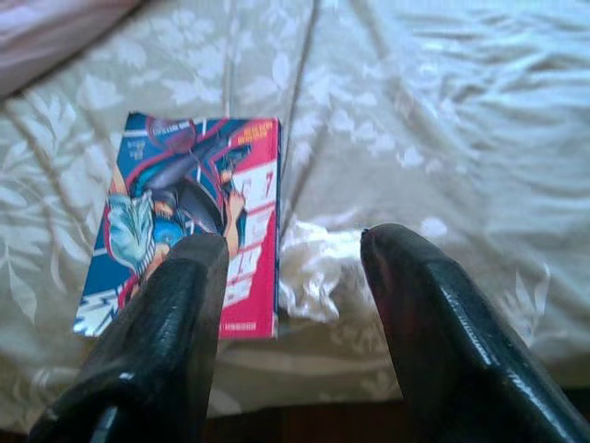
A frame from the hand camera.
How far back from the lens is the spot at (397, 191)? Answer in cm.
About 33.5 cm
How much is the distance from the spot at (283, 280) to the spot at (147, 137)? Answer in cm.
About 19.1 cm
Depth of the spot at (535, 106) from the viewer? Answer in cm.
About 38.2 cm
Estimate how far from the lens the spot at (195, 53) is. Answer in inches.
About 16.5 in
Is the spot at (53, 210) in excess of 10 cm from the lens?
Yes
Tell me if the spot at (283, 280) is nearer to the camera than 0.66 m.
Yes
